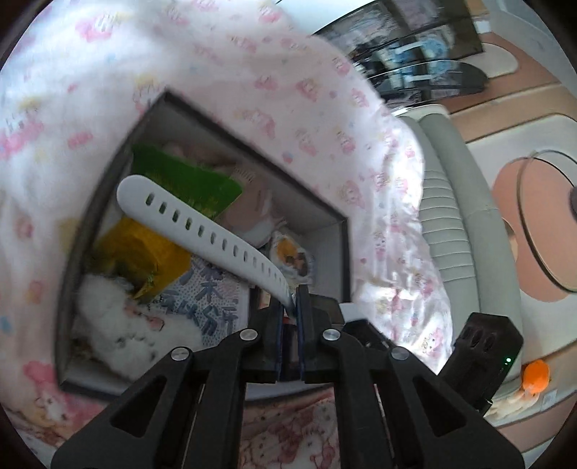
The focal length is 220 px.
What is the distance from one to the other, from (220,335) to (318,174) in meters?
0.418

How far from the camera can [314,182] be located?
1.568ft

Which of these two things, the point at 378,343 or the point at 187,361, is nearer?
the point at 187,361

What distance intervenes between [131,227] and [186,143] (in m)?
0.099

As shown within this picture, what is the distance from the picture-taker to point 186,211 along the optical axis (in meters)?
0.066

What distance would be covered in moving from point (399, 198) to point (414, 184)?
0.163m

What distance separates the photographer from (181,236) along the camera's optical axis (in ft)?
0.206

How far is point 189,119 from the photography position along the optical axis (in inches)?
6.49

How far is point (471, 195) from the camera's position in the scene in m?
0.776

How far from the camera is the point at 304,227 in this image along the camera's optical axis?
0.339 metres

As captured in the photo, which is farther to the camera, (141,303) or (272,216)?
(272,216)

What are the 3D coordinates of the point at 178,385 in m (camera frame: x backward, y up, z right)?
(-0.050, -0.045, -0.033)

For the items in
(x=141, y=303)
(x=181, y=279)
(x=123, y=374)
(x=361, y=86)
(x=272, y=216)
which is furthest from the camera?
(x=361, y=86)

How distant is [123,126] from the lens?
0.178 meters

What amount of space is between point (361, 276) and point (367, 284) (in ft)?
0.086

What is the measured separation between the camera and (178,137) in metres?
0.176

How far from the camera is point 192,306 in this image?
18.6 centimetres

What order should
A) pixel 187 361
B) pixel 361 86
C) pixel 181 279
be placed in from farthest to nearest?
pixel 361 86
pixel 181 279
pixel 187 361

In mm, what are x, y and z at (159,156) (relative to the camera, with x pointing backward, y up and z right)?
(-134, 58, -94)

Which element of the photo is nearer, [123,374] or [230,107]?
[123,374]

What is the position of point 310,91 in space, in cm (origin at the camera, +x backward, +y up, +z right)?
(-55.0, 42.7, 6.6)

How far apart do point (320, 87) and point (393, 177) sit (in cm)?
40.1

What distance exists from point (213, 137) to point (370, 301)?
17.98 inches
